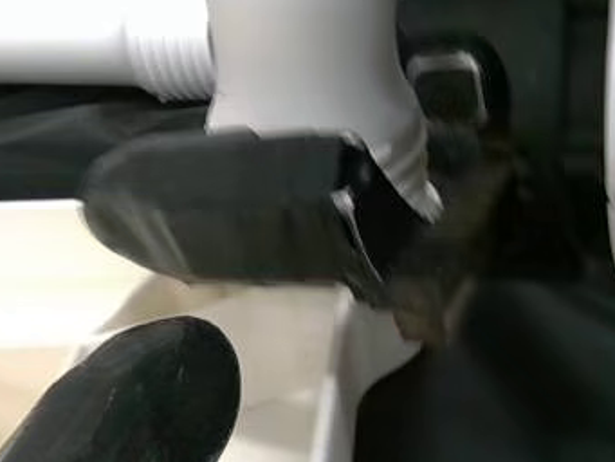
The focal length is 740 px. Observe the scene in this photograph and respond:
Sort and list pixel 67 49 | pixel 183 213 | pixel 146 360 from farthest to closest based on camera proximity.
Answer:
pixel 67 49 > pixel 183 213 > pixel 146 360

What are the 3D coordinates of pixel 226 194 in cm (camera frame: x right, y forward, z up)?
(-1.1, 10.4, 0.5)

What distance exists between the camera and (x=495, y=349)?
18.1 centimetres

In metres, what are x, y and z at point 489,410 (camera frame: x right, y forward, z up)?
(0.042, 0.165, -0.042)

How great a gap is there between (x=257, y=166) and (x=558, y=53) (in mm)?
47

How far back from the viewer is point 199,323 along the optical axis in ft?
0.328

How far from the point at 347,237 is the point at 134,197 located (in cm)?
3.5

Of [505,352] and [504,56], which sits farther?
[505,352]

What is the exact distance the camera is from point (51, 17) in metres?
0.322

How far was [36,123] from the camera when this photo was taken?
11.69 inches

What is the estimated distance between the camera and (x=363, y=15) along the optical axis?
4.68 inches

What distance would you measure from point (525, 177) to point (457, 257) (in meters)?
0.024

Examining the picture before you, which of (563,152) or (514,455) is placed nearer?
(563,152)

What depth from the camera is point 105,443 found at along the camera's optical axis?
2.66 inches

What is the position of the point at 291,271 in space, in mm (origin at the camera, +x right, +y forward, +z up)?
(-2, 106, -6)

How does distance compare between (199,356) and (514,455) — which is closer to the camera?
(199,356)

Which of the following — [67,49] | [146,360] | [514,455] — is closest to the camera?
[146,360]

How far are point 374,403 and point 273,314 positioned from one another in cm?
4.3

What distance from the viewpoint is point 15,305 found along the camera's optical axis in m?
0.174

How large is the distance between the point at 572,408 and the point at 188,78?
0.198 m

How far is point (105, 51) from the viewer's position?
1.009 ft

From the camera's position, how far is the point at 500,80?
0.115 meters
